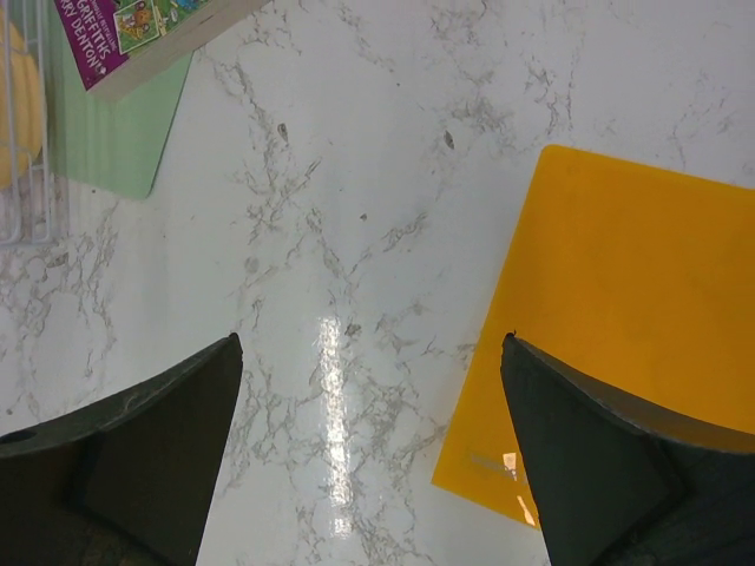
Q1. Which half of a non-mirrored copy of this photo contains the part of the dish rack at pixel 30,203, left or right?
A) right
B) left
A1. B

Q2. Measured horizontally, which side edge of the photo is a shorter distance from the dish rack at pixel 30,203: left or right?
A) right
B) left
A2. B

